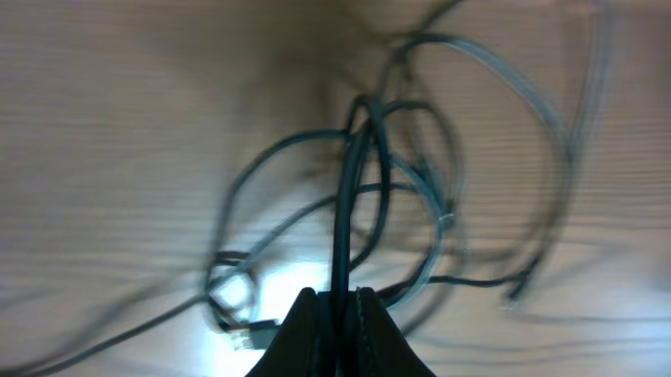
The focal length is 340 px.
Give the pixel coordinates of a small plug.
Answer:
(246,335)

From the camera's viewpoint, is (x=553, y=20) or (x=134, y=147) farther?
(x=553, y=20)

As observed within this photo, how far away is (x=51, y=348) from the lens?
0.212 m

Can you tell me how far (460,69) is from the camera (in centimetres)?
23.6

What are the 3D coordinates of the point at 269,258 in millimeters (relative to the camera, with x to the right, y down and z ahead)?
(-46, 46, 228)

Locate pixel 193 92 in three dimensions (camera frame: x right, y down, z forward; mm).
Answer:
(-90, -60, 210)

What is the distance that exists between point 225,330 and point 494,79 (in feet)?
0.840

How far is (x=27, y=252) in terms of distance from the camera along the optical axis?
20.4 centimetres

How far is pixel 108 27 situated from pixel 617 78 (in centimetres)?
35.4

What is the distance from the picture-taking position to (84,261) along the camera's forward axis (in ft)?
0.687

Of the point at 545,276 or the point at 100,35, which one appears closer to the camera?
the point at 100,35

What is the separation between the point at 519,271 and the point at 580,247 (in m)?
0.056

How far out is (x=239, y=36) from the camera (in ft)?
0.691

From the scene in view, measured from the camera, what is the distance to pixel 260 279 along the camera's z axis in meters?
0.229

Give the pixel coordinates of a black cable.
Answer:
[344,209]

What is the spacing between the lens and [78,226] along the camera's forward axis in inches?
8.14

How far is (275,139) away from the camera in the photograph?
221mm

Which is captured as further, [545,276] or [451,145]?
[545,276]

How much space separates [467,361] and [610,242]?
0.497ft
